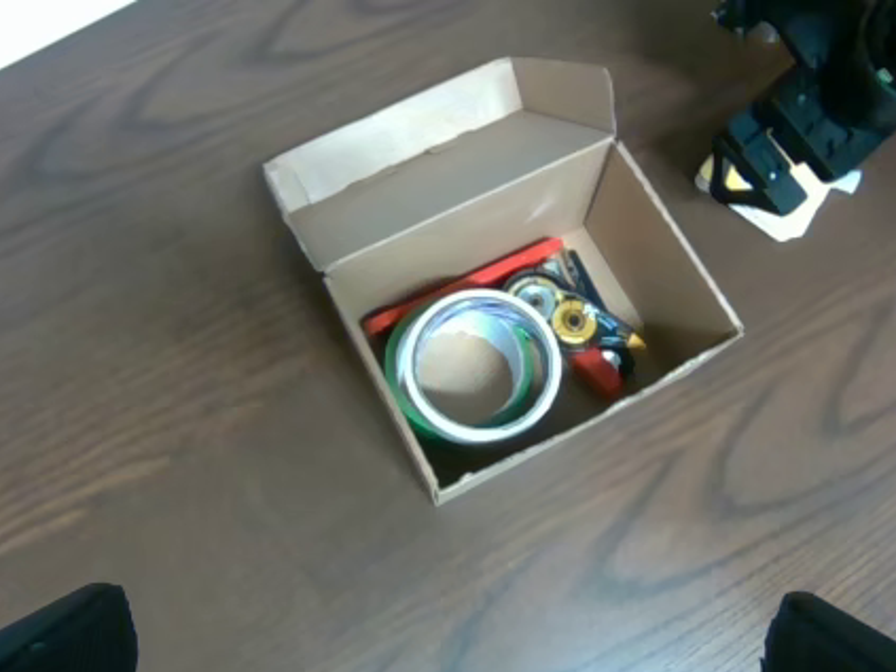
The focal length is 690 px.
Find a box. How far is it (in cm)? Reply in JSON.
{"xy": [486, 168], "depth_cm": 42.8}
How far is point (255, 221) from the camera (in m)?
0.50
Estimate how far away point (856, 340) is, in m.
0.48
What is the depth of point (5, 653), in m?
0.07
